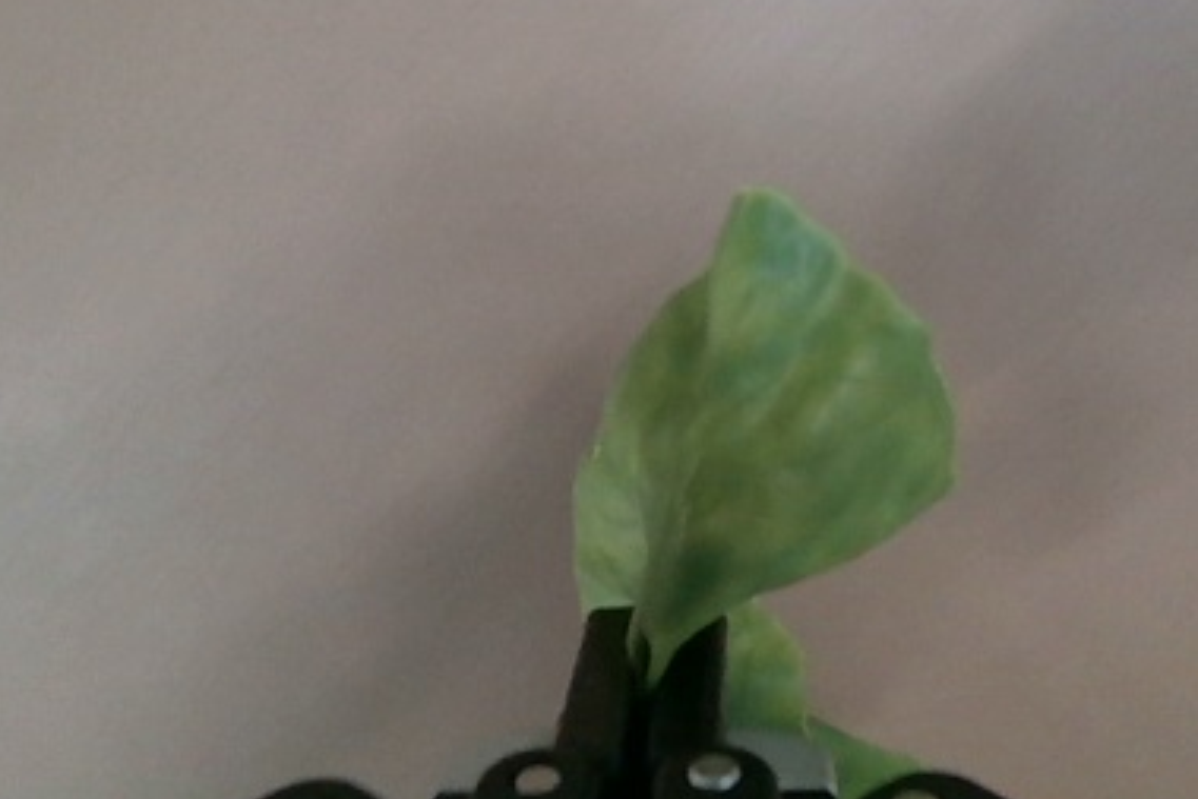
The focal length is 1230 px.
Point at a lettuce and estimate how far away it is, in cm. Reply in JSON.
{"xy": [776, 427], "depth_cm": 20.7}
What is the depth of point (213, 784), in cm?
28.1
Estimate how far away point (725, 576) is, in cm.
20.6
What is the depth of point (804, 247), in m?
0.227
